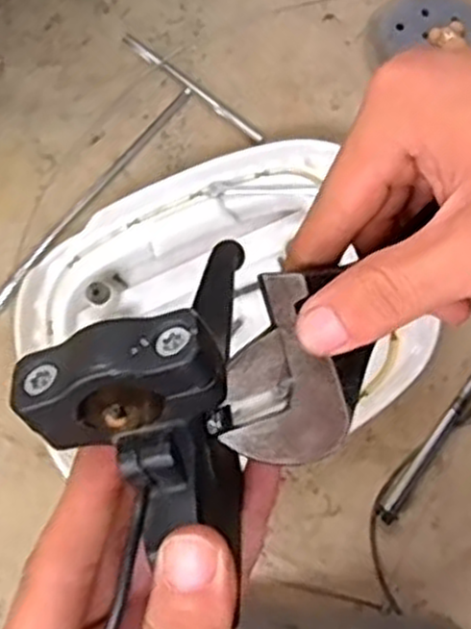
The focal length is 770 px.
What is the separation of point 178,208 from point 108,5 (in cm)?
24.0

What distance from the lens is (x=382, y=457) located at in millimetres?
697

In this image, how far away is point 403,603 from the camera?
684mm

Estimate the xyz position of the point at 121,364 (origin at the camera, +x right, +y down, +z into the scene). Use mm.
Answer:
(-27, 11, 198)

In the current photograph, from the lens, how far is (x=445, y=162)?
203 millimetres

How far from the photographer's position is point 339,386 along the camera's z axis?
23.5 centimetres

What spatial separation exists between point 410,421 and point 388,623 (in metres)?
0.17

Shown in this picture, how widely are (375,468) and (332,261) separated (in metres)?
0.49

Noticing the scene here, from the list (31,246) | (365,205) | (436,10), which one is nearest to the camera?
(365,205)

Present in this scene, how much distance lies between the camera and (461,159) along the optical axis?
198 mm

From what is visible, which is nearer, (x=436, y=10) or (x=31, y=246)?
(x=436, y=10)

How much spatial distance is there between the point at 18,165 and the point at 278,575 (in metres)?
0.46

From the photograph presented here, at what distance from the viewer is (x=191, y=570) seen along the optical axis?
209 mm

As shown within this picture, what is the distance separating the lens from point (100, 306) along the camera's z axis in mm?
734

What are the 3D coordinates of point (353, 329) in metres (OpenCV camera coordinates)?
(0.034, 0.004, 0.220)

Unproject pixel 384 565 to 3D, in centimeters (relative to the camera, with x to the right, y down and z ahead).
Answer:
(13.1, 21.3, 69.0)

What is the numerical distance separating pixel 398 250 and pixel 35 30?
0.69m

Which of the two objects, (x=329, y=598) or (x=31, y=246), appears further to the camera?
(x=31, y=246)

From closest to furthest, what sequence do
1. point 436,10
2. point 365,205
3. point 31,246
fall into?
1. point 365,205
2. point 436,10
3. point 31,246

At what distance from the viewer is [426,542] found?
0.69 metres

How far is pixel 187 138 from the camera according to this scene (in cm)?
75.2

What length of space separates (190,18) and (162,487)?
642 millimetres
